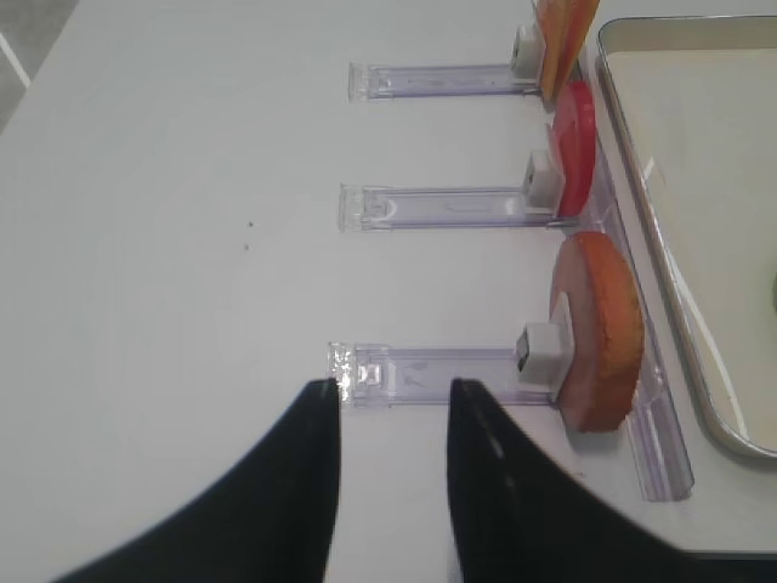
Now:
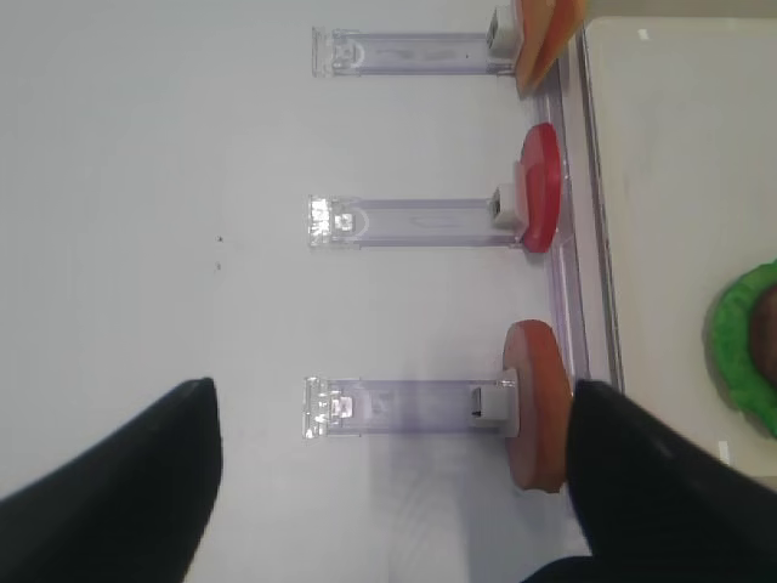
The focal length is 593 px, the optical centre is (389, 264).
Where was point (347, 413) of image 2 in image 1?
[375, 380]
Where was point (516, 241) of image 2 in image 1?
[554, 216]
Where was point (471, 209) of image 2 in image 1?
[504, 194]
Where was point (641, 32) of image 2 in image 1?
[656, 63]
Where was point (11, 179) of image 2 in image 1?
[56, 175]
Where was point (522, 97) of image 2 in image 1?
[548, 111]
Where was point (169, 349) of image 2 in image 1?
[186, 317]
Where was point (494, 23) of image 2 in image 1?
[517, 44]
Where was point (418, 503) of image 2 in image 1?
hidden
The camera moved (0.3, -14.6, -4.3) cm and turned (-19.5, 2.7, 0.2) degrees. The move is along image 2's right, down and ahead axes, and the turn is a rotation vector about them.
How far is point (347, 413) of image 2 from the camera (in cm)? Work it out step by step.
Match in image 1: (375, 380)
Lens distortion: small
With the camera's turn undone = (375, 380) rotated by (19.5, -2.7, -0.2) degrees = (347, 176)
Disparity in y = 176 - 413 = -237 px
Pixels from centre = 176 - 264 = -88 px
Depth = (focal length * move down - pixels from centre * move ahead) / disparity = (593 * (-14.6) - (-88) * (-4.3)) / (-237) = (-8657.8 - 378.4) / (-237) = -9036.2 / (-237) = 38.1 cm
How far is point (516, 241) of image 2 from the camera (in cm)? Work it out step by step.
Match in image 1: (554, 216)
Lens distortion: small
With the camera's turn undone = (554, 216) rotated by (19.5, -2.7, -0.2) degrees = (537, 0)
Disparity in y = 0 - 241 = -241 px
Pixels from centre = 0 - 264 = -264 px
Depth = (focal length * move down - pixels from centre * move ahead) / disparity = (593 * (-14.6) - (-264) * (-4.3)) / (-241) = (-8657.8 - 1135.2) / (-241) = -9793 / (-241) = 40.6 cm
